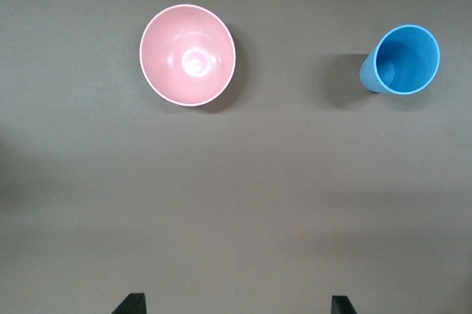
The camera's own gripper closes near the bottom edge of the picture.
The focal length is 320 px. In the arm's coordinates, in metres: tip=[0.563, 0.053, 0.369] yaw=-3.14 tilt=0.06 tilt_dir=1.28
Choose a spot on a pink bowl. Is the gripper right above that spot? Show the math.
Pink bowl: at (187, 48)
Spot straight below the gripper: (257, 185)
Error right in the picture ≈ -0.102 m
Error up in the picture ≈ 0.214 m
Picture right, in the arm's axes = (cos(yaw), sin(yaw)) = (cos(-3.14), sin(-3.14)) = (-1.000, -0.002)
Picture up, in the arm's axes = (-sin(yaw), cos(yaw)) = (0.002, -1.000)
Move = error right × picture right + error up × picture up = -0.102 × (-1.000, -0.002) + 0.214 × (0.002, -1.000) = (0.102, -0.214) m
Goal = tip + move = (0.563, 0.053) + (0.102, -0.214) = (0.665, -0.161) m
Distance to move = √(0.102² + (-0.214)²) = 0.237 m
Lined up (within 0.02 m)? 0.237 ≥ 0.02, so no
